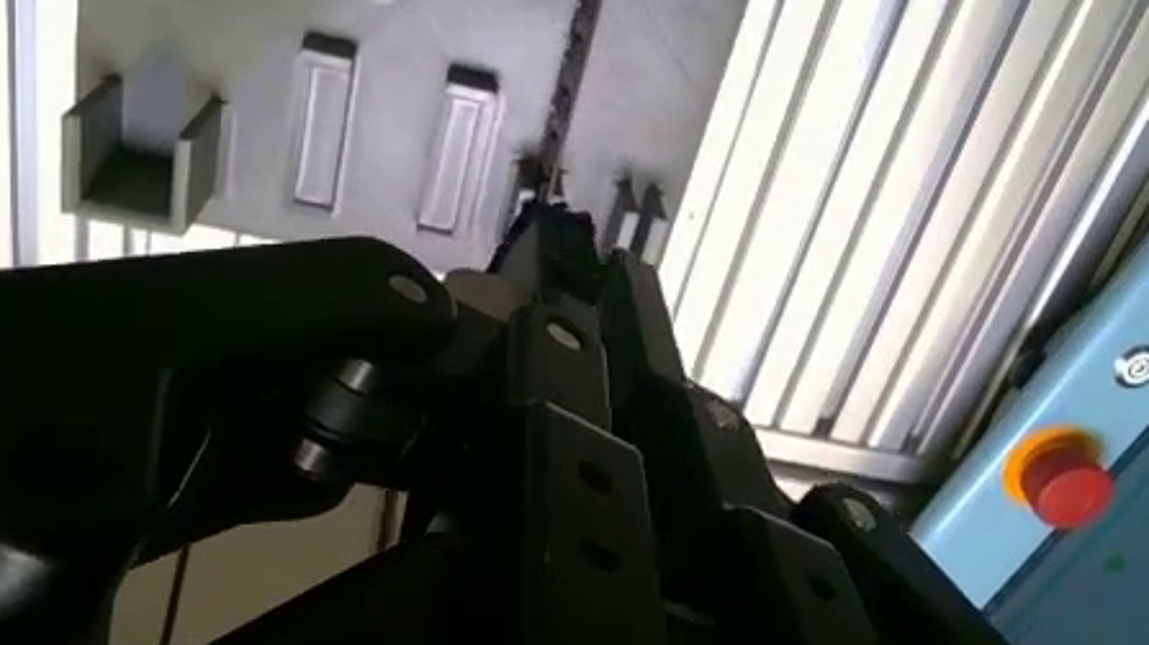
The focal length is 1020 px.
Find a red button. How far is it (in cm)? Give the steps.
Location: (1068, 481)
Opposite edges: (1031, 505), (1104, 469)
Size in the image = √((1104 - 1031)² + (505 - 469)²) = 81 px
True size ≈ 2.8 cm
Distance from the camera = focal length × true size / size in the image = 1020 × 2.8 / 81 = 35.3 cm
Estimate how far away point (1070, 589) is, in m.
0.421
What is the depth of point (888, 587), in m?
0.107
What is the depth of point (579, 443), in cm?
9.4
